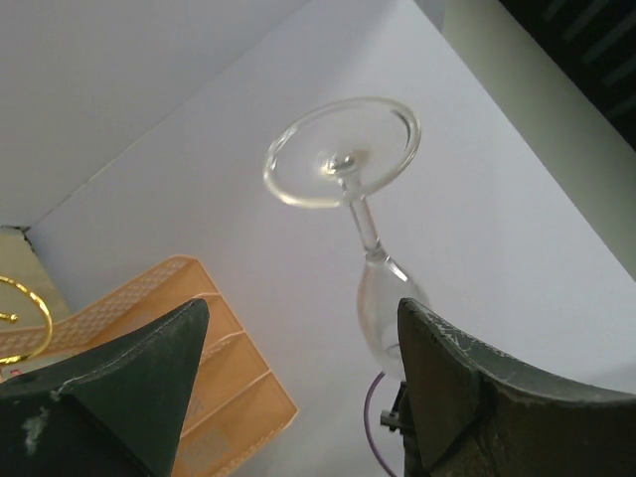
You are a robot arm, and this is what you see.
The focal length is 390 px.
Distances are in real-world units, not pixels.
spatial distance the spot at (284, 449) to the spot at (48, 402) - 0.762 meters
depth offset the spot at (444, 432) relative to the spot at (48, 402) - 0.033 meters
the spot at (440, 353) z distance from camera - 0.096 meters
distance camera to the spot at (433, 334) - 0.105 meters
